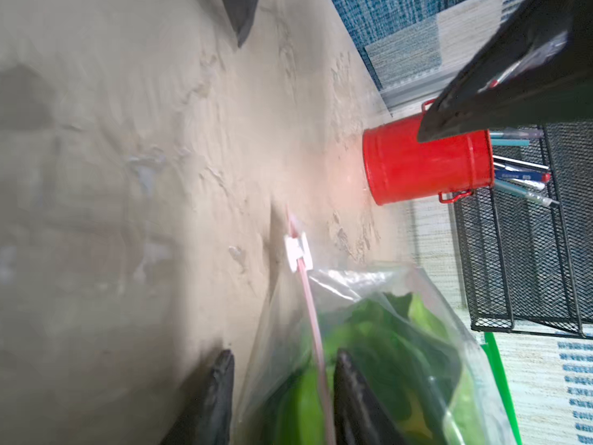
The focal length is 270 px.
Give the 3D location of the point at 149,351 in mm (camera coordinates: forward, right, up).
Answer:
(81, -45, -36)

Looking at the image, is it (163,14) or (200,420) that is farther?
(163,14)

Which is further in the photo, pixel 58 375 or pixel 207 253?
pixel 207 253

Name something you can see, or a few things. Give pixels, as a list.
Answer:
- pink seal strip [314,331]
- white slider [295,249]

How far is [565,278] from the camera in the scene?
1.464ft

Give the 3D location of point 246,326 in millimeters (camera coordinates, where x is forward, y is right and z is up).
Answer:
(119, -22, -42)

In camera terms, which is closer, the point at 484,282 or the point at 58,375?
the point at 58,375

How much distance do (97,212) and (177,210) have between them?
2.5 cm

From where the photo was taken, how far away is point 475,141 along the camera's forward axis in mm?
264

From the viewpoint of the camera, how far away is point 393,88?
552 millimetres

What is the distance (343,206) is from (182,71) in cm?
17.1

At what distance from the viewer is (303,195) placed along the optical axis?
0.595ft

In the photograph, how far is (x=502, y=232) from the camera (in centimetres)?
48.8

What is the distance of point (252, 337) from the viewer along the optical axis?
0.399 ft

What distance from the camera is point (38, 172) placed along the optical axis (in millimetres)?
63

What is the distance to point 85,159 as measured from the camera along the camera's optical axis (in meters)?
0.072

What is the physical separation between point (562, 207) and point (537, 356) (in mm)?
227

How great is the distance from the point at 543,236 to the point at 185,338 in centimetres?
57.5
